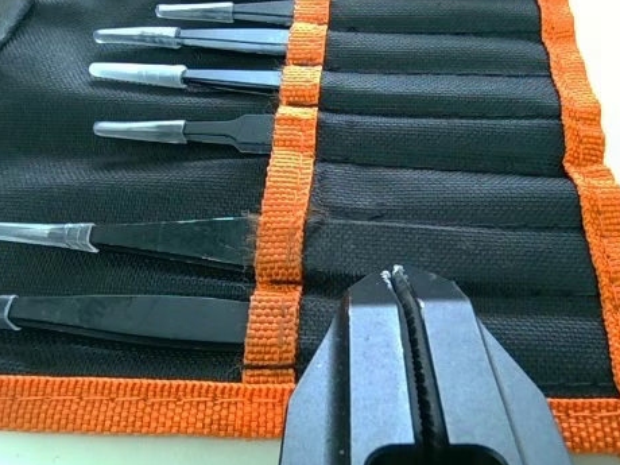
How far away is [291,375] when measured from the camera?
0.328 feet

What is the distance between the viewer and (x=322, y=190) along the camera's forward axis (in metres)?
0.120

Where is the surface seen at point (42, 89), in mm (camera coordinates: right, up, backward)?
(-71, 38, -145)

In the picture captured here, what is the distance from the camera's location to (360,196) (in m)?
0.120

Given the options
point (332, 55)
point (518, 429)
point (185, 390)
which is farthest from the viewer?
point (332, 55)

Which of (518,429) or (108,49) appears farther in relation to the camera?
(108,49)

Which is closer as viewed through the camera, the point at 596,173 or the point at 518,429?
the point at 518,429

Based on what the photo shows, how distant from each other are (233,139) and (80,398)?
0.218ft

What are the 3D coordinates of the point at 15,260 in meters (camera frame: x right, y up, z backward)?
(-0.065, -0.006, -0.120)

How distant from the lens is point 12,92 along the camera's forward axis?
0.477ft

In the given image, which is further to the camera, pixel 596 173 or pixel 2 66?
pixel 2 66

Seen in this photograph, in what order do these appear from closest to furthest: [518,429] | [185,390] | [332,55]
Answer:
1. [518,429]
2. [185,390]
3. [332,55]

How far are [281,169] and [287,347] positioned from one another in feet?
0.138

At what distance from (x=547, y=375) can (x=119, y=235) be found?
9.2 centimetres

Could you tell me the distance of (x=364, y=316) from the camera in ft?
0.245

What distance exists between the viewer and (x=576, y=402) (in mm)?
92

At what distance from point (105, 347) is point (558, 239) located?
9.7 centimetres

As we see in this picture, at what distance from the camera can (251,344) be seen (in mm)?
103

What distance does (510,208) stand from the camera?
0.116m

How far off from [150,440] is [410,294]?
0.058 meters

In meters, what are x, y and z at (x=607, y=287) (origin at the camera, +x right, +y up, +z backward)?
(0.060, -0.011, -0.103)

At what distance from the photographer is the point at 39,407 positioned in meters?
0.102
